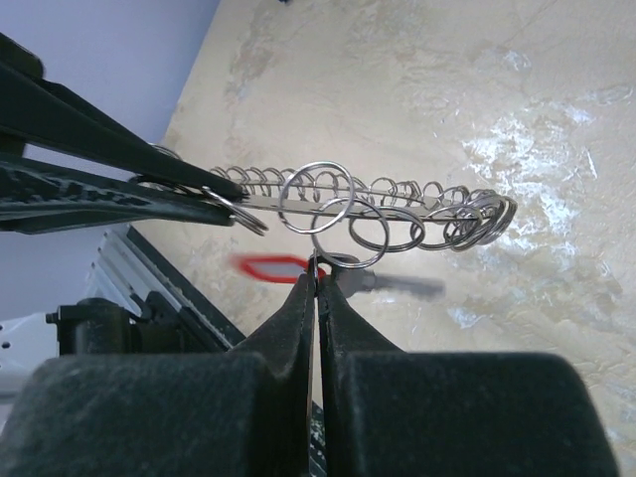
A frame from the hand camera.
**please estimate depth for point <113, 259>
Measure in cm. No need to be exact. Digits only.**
65

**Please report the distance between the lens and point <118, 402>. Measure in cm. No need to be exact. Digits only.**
3

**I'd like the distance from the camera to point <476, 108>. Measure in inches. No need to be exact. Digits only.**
13

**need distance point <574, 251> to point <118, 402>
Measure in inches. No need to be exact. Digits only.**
12

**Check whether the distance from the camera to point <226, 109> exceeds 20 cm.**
Yep

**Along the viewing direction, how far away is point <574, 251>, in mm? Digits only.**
265

